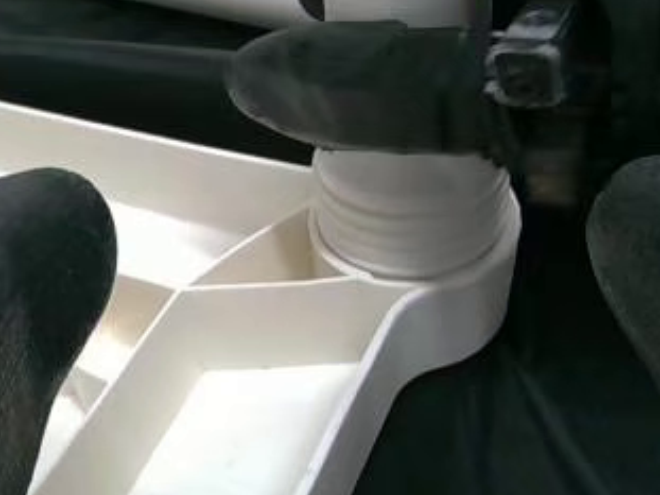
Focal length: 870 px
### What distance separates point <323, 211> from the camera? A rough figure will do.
around 207 millimetres

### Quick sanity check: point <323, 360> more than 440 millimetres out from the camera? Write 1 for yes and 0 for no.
0

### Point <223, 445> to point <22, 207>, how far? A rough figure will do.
around 121 millimetres

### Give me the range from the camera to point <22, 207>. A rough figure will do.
around 82 millimetres

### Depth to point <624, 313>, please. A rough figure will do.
around 97 millimetres

